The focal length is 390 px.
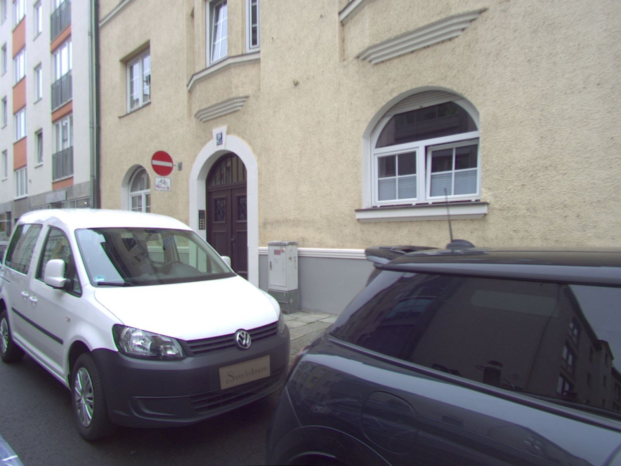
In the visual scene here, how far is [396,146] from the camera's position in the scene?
596 centimetres

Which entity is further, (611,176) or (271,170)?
(271,170)

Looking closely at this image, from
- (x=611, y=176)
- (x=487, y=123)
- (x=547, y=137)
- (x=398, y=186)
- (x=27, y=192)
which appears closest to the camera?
(x=611, y=176)

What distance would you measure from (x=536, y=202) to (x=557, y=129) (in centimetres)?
81

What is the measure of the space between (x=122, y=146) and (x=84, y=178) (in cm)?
289

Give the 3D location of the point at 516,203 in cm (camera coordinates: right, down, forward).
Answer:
(242, -34, 475)

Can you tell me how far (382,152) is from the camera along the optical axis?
6130 mm

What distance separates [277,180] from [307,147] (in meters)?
0.86

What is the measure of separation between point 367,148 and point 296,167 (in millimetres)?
1339

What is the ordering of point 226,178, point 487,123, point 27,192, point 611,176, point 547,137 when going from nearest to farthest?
point 611,176, point 547,137, point 487,123, point 226,178, point 27,192

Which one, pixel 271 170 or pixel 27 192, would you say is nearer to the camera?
pixel 271 170

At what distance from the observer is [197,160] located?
8600mm

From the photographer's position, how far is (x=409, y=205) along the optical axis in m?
5.52

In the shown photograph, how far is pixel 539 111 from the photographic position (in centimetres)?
462

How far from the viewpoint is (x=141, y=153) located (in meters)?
10.3

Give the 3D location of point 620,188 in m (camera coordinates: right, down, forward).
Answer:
(3.17, -0.44, 4.19)

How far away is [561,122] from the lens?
177 inches

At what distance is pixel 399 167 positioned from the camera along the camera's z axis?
19.6 feet

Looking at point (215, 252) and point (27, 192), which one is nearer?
point (215, 252)

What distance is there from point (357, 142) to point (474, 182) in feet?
5.85

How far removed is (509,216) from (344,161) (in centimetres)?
252

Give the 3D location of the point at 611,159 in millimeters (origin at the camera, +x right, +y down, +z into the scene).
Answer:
(3120, -746, 4247)

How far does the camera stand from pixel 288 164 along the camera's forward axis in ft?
22.9
